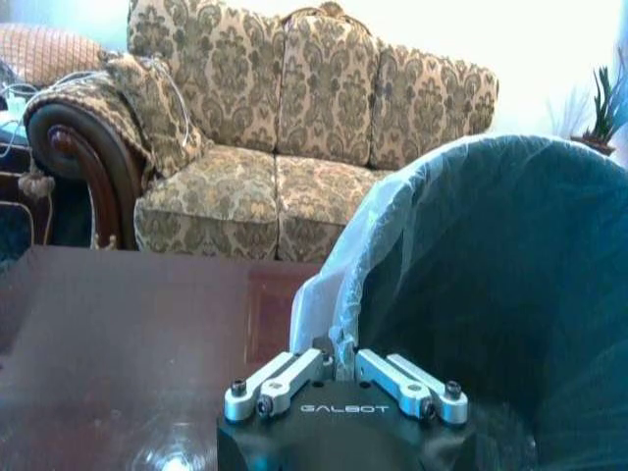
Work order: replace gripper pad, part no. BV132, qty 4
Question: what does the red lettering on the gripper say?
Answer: The lettering isn't red, it's a light whitish color, and it reads GALBOT.

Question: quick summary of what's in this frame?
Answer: A gripper is at the rim of a big dark bin lined with a plastic bag, next to a shiny brown surface, with a patterned sofa and a potted plant behind.

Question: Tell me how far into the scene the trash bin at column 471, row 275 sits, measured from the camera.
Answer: About 30.1 centimetres

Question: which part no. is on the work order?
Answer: The part number is BV132.

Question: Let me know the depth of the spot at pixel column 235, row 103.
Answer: About 161.8 centimetres

